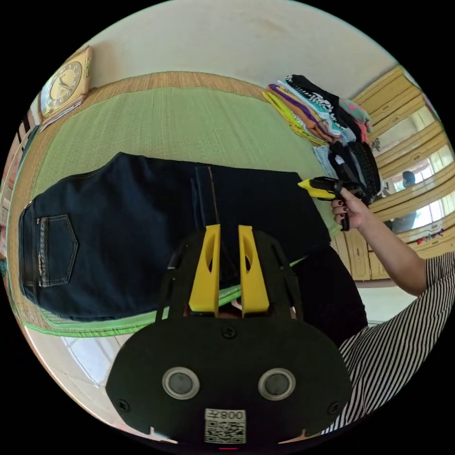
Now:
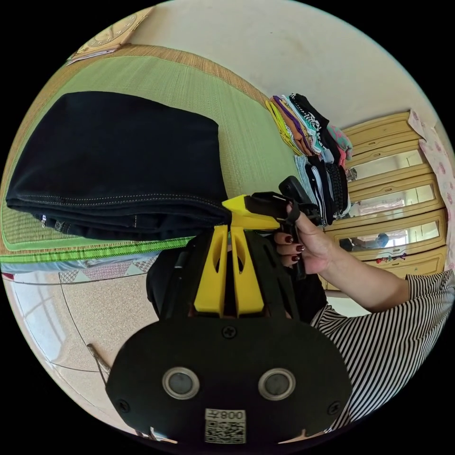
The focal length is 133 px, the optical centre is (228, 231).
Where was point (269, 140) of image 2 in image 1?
[280, 140]
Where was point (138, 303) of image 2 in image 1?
hidden
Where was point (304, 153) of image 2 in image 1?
[324, 140]
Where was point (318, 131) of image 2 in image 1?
[331, 113]
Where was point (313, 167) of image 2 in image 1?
[336, 156]
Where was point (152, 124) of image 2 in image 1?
[134, 189]
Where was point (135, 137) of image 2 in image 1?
[122, 214]
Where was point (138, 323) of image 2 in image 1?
hidden
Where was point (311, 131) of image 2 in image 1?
[324, 115]
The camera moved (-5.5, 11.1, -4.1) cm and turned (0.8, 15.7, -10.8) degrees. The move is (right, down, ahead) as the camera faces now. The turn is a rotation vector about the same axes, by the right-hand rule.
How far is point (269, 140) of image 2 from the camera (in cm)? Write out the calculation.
Match in image 1: (280, 140)
Lens distortion: too large to triangulate
Estimated depth ≈ 53.4 cm
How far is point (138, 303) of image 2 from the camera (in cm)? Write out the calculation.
Match in image 1: hidden, so can't triangulate
Estimated depth ≈ 60.5 cm
